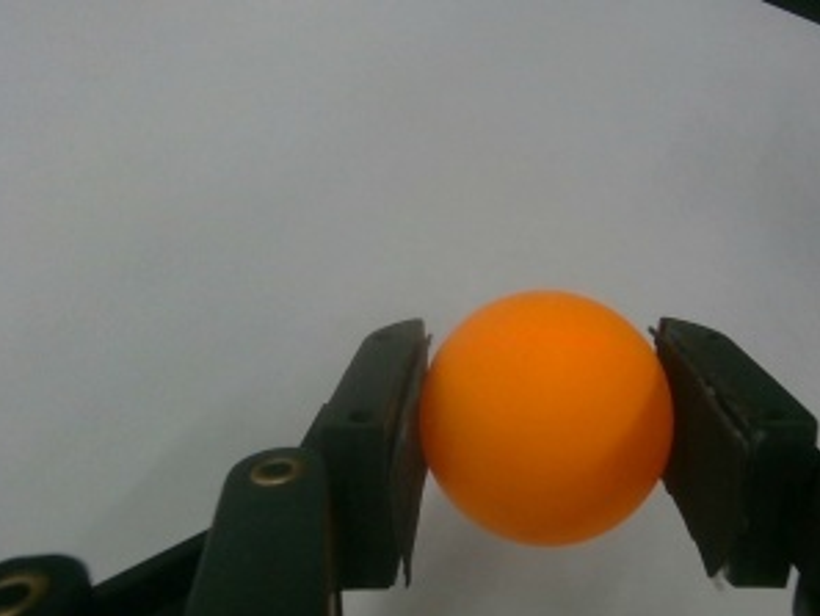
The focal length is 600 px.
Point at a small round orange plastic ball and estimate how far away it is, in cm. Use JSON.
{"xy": [545, 418], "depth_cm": 6.8}
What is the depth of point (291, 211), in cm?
18.7
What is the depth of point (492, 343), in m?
0.073
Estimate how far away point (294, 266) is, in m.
0.175
